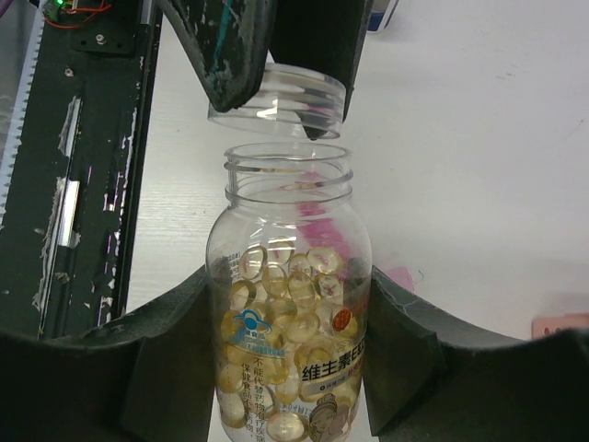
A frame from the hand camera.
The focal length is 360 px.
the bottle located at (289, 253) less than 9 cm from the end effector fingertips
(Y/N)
Y
